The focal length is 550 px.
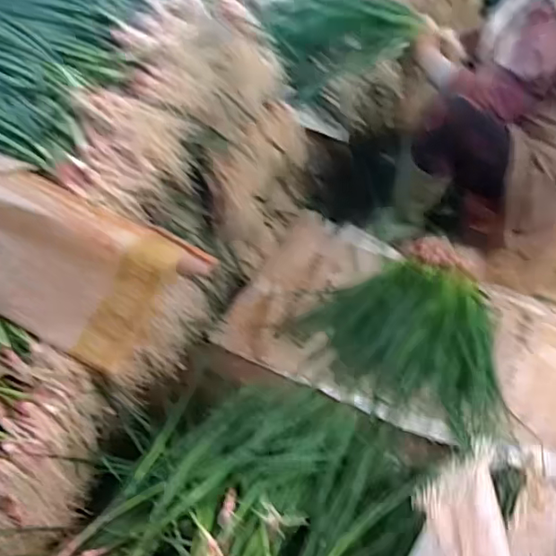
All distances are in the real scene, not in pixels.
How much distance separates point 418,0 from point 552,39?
801 millimetres

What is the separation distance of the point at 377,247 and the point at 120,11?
2.669 feet

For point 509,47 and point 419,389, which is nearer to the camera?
point 419,389

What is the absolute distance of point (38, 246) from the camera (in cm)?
83.1

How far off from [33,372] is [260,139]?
62.7 cm

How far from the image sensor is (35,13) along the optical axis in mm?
1042

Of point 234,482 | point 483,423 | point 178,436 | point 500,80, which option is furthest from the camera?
point 500,80

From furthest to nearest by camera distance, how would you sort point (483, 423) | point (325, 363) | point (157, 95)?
point (325, 363) → point (483, 423) → point (157, 95)

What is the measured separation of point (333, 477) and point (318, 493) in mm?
46

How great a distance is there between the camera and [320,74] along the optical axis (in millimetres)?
1599

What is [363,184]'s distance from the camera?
162.7 cm

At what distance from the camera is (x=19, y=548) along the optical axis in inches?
26.17

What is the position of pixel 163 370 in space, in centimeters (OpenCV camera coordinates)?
(-20.5, 17.6, 99.4)

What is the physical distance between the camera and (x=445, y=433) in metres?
1.062

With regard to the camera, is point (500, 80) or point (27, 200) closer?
point (27, 200)

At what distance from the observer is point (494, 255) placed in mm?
1504

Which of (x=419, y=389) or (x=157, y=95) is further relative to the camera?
(x=419, y=389)

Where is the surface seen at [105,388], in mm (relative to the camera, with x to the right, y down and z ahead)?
(-278, 187, 891)

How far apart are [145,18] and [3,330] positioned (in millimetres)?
555

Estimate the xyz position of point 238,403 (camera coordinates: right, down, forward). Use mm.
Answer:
(-68, 225, 934)

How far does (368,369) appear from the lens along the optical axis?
3.930 feet

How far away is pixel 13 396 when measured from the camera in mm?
735

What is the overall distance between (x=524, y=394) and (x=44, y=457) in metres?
0.965
